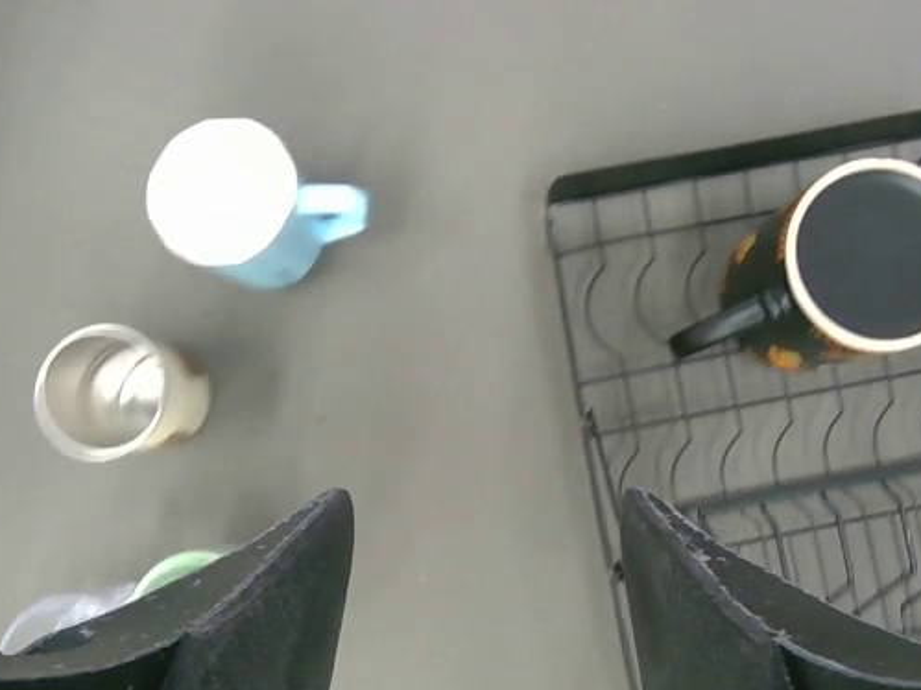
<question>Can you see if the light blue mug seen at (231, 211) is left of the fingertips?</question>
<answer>Yes.</answer>
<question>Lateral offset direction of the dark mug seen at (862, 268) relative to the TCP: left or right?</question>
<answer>Right.</answer>
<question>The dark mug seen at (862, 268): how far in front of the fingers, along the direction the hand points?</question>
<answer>21.6 cm.</answer>
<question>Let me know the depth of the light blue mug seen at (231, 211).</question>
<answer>40.5 cm.</answer>
